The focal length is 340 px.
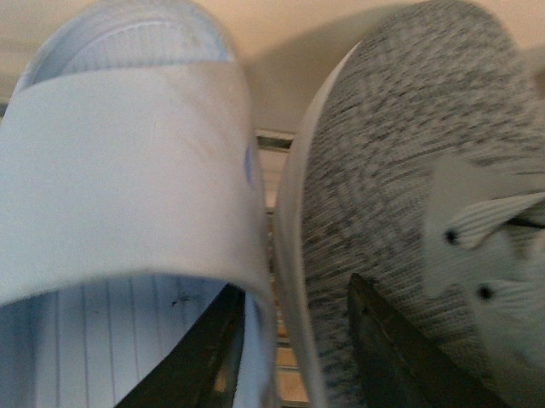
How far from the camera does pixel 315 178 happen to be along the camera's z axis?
0.110 meters

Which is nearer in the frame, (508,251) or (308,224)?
(508,251)

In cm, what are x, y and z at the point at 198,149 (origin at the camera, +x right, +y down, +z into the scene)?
(-1.9, -1.5, 8.7)

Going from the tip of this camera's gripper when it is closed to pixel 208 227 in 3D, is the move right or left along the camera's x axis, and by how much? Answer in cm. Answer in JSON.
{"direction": "left", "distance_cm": 2.3}

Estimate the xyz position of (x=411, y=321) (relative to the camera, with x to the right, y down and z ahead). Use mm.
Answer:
(35, 28, 84)

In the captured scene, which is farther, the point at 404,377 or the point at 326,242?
the point at 326,242

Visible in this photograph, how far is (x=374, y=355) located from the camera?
84mm

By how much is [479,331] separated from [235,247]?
61mm

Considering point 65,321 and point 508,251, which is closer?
point 508,251

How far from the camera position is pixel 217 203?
82 mm

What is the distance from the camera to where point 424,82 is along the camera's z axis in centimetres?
11.0

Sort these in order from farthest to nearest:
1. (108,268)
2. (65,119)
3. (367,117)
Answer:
(367,117), (65,119), (108,268)

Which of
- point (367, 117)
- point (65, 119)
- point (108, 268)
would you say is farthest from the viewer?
point (367, 117)

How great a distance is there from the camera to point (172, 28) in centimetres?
11.6

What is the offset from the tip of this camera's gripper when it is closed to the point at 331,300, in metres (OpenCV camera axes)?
(0.009, 0.004, -0.002)

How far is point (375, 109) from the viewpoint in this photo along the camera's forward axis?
10.8cm

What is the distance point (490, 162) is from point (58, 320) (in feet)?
0.464

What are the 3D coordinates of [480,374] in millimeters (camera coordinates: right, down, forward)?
(48, 39, 78)

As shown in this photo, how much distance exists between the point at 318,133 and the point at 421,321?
0.066 meters

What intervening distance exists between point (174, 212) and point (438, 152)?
72 millimetres

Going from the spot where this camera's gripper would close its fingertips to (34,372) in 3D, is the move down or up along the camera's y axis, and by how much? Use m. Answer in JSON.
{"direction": "down", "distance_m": 0.031}

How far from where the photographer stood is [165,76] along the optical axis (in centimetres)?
10.1

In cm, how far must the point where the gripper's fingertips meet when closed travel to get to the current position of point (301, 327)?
1.5

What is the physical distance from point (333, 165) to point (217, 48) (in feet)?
0.199

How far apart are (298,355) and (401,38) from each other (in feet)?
0.364

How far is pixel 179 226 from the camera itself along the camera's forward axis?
74 millimetres

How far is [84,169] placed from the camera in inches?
3.09
